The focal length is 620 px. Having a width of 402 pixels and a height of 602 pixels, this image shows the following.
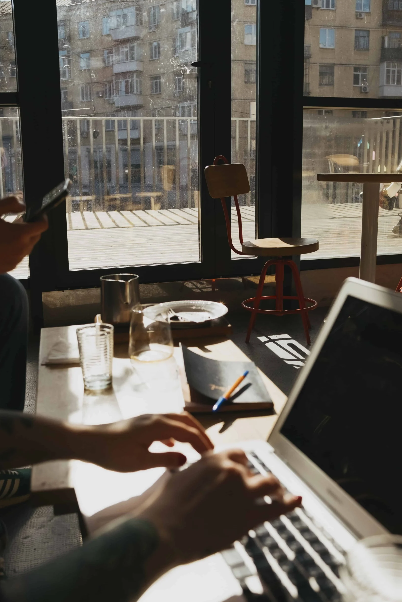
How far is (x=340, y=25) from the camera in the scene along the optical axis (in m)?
3.85

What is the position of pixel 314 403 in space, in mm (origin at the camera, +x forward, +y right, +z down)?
(769, 140, 128)

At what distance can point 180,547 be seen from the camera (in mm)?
531

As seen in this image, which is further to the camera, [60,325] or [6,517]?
[60,325]

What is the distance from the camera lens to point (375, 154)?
4.12 m

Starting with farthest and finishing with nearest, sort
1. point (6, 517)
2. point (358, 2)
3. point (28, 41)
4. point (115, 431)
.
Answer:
point (358, 2) → point (28, 41) → point (6, 517) → point (115, 431)

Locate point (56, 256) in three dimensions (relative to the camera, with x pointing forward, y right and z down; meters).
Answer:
(3.55, -0.83, -0.25)

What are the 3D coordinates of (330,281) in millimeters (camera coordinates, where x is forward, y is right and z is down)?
(4123, 858, -131)

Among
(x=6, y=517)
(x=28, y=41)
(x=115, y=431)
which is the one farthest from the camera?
(x=28, y=41)

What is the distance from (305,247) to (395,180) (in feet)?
1.99

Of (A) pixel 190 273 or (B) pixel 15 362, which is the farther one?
(A) pixel 190 273

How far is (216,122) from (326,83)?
767mm

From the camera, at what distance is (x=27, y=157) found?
3392mm

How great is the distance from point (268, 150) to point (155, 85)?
79cm

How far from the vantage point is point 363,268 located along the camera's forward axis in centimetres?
319

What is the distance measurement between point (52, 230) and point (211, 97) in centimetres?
122

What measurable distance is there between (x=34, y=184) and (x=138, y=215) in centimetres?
66

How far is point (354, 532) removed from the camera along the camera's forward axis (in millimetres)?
628

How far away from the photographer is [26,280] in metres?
3.54

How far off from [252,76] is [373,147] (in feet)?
3.16

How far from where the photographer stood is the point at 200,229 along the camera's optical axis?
3.84 metres

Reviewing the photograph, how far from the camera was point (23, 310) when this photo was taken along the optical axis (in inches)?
78.5

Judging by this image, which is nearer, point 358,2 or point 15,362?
point 15,362
